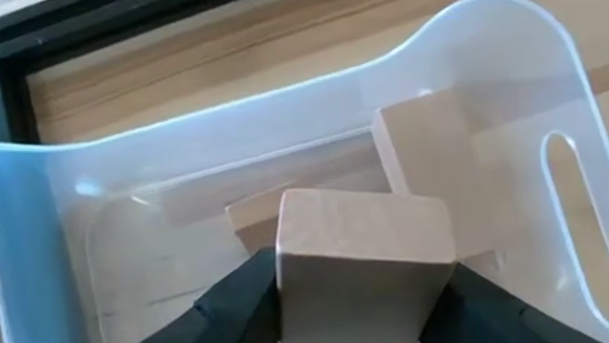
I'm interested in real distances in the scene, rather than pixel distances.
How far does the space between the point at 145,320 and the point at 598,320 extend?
0.191 metres

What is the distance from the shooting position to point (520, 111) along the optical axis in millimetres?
199

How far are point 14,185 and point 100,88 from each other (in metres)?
0.059

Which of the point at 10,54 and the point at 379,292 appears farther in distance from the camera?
the point at 10,54

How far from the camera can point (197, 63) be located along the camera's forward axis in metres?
0.218

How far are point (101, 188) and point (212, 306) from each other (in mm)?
160

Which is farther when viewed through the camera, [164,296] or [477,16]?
[164,296]

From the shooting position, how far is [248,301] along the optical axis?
0.076 metres

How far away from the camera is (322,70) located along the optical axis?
0.693 feet

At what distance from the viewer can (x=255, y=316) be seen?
7.4 cm

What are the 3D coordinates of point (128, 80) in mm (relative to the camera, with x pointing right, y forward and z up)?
(-83, 220, 43)

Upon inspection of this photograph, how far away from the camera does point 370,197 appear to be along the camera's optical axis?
0.084 meters

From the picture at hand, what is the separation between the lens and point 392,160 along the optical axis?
0.174 meters

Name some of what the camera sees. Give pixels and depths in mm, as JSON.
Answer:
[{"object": "tan block", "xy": [363, 251], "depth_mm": 78}]

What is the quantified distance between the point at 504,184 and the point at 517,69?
0.051 metres

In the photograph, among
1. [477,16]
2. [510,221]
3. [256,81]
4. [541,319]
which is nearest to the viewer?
[541,319]

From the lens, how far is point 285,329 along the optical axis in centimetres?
9.6

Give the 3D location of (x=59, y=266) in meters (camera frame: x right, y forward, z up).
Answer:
(-0.109, 0.202, -0.042)
